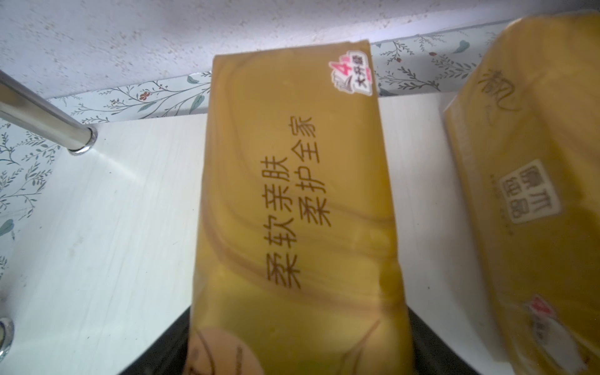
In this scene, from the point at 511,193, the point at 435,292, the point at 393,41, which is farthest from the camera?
the point at 393,41

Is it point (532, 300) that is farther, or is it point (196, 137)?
point (196, 137)

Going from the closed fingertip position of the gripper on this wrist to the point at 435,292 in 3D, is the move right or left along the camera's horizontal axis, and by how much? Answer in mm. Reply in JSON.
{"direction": "right", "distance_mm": 84}

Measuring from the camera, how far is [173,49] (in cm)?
32.8

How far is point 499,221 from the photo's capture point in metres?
0.112

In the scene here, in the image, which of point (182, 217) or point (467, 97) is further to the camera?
point (182, 217)

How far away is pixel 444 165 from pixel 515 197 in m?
0.057

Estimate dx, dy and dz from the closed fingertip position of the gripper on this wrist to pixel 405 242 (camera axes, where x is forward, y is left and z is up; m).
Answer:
(0.046, -0.072, 0.014)

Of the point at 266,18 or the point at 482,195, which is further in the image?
the point at 266,18

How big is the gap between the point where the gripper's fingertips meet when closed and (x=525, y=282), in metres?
0.106

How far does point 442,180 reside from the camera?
6.02 inches

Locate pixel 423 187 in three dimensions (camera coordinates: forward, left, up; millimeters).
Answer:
(153, -92, -2)

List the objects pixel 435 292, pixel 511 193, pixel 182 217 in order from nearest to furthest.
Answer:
pixel 511 193, pixel 435 292, pixel 182 217

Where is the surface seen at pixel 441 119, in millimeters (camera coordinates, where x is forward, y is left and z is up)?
(170, -117, 49)

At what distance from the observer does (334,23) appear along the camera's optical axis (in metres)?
0.315

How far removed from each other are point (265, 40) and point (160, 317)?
35.0 centimetres

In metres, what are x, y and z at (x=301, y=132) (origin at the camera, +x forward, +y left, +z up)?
(0.079, -0.002, 0.018)

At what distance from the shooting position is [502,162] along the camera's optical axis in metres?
0.109

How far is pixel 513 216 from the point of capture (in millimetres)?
104

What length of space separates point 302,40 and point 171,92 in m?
0.216

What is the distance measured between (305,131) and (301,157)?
0.41 inches

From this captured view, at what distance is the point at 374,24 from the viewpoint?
31.8 centimetres

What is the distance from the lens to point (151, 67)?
342 millimetres

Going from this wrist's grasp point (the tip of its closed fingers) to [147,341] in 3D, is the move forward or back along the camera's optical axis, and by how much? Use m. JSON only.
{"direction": "forward", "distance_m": 0.044}

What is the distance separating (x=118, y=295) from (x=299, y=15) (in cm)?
36.3

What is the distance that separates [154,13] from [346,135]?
1.176ft

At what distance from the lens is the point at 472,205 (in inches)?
5.25
